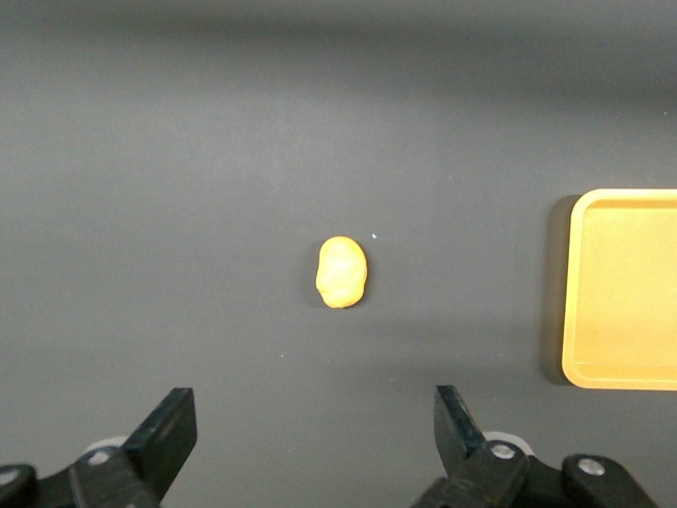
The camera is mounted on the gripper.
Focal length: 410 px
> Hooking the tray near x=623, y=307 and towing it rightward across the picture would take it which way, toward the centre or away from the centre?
Away from the centre.
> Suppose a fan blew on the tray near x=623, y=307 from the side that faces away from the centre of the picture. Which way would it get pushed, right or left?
Left.
